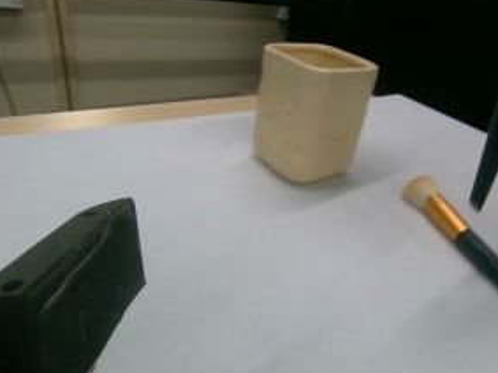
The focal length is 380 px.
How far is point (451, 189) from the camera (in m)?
0.396
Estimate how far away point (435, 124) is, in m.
0.569
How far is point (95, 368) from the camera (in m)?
0.180
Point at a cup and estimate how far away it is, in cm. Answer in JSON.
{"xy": [312, 109], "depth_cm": 30.7}
